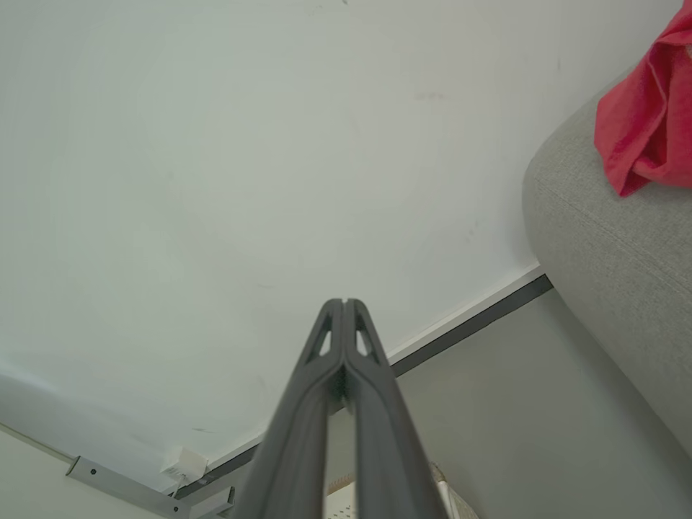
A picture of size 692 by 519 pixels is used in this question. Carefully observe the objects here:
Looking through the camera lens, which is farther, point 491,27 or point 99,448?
point 99,448

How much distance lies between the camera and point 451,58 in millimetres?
491

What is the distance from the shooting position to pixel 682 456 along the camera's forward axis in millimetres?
372

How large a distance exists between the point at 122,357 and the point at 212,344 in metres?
0.217

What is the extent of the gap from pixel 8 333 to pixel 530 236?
1036 mm

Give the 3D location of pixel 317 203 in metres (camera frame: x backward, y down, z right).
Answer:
(-0.593, -0.093, -0.049)

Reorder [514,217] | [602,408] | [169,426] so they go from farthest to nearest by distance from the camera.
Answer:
1. [169,426]
2. [514,217]
3. [602,408]

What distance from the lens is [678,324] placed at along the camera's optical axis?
0.212 metres

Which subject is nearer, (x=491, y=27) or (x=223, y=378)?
(x=491, y=27)

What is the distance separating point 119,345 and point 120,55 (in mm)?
568

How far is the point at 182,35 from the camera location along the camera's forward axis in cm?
47.9

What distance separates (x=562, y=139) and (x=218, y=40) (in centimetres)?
44.4

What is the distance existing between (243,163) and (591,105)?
0.461m

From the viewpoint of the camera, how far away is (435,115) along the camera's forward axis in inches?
20.72

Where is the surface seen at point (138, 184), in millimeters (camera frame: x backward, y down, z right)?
(-578, -121, -337)

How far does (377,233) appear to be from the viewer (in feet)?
2.032

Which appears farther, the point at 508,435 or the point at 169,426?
the point at 169,426

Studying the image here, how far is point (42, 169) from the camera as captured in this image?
1.855 ft

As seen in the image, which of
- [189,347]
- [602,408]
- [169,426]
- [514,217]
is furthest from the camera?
[169,426]

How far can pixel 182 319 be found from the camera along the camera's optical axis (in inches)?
28.16

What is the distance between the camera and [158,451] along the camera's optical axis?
952 millimetres

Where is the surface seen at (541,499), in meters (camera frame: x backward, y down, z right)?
(-0.440, 0.324, 0.264)

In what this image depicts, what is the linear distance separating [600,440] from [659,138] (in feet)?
1.338
